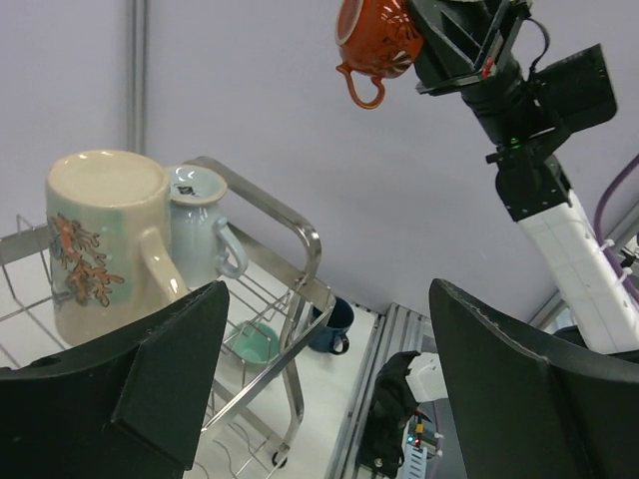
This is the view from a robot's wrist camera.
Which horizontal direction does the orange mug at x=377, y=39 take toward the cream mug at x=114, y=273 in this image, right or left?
left
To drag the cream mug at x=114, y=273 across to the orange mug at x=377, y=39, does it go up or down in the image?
up
